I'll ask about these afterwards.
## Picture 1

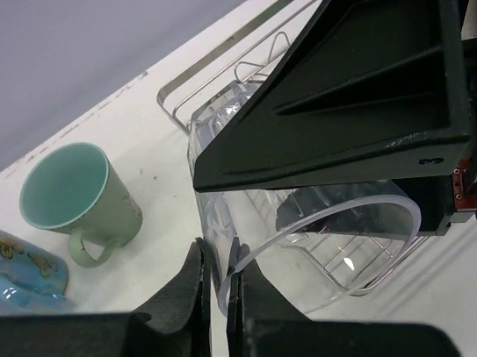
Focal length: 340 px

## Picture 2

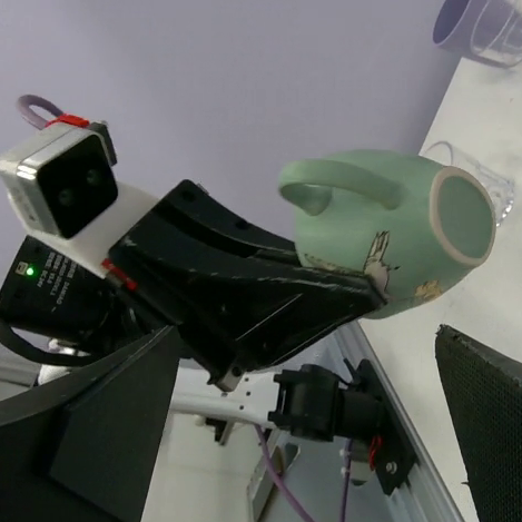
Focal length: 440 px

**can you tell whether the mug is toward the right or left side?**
Right.

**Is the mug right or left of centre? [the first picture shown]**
Left.

